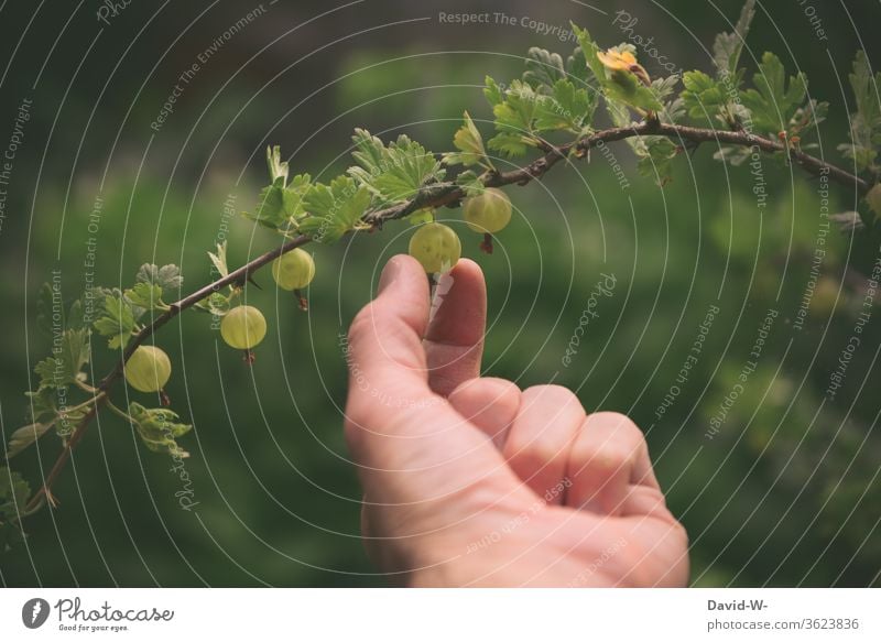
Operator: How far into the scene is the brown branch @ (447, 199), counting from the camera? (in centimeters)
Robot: ~47.3 centimeters
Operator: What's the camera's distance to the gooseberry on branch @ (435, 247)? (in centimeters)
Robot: ~48.4 centimeters
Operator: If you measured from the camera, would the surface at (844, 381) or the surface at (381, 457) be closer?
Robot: the surface at (381, 457)
